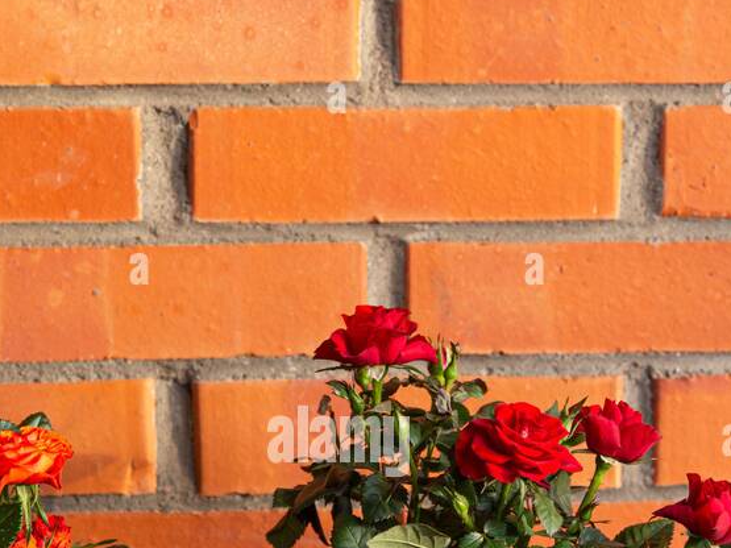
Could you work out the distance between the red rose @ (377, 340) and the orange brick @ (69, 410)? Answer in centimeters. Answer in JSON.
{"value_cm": 25}

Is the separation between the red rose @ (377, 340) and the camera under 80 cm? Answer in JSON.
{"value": false}

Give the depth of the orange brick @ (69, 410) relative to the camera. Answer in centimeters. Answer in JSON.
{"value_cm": 138}

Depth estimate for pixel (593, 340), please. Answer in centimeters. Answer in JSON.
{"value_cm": 139}

